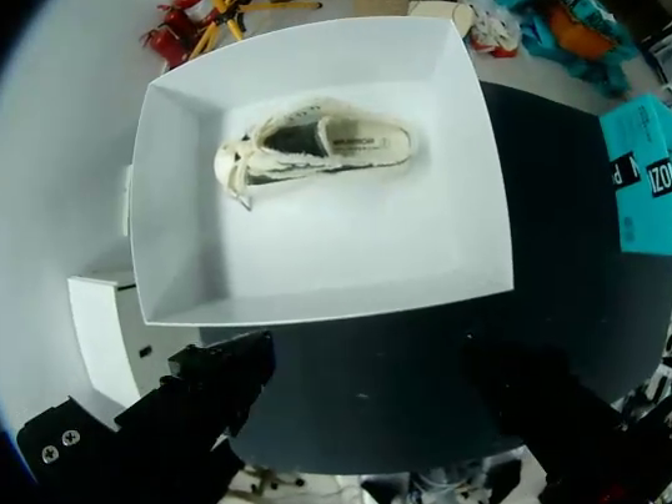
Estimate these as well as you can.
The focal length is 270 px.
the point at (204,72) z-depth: 24.4 centimetres
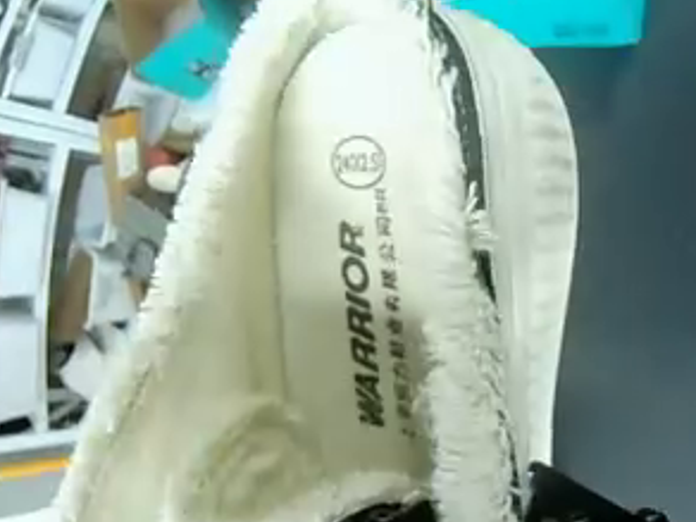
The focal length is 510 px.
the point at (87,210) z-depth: 206.6 centimetres
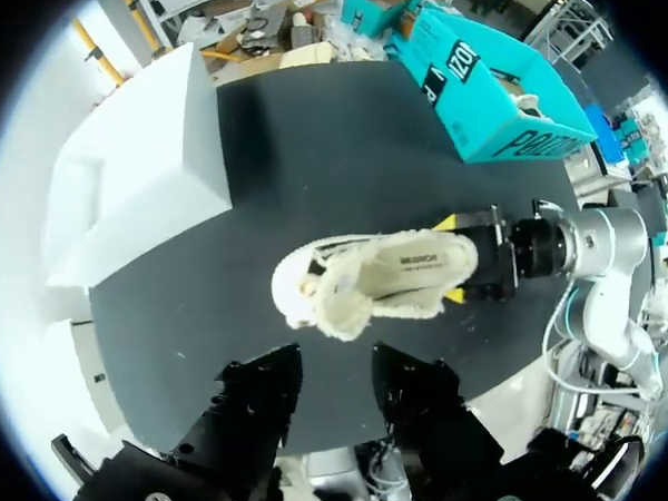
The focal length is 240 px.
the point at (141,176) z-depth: 17.1 centimetres
